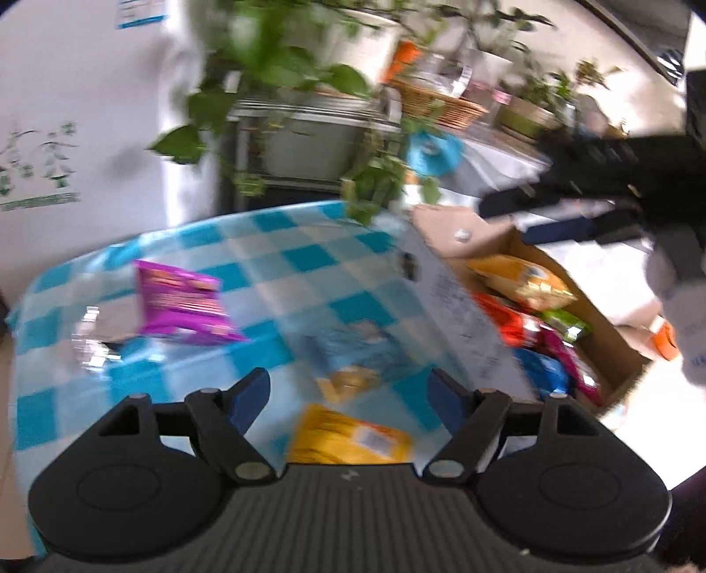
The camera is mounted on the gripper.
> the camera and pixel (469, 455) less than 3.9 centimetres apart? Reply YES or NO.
NO
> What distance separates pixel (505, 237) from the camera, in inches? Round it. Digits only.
17
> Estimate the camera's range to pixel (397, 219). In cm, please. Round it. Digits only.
53
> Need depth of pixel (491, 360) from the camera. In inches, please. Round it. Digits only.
10
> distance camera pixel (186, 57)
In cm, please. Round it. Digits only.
30
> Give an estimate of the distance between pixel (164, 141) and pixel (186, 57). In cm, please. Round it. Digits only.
14
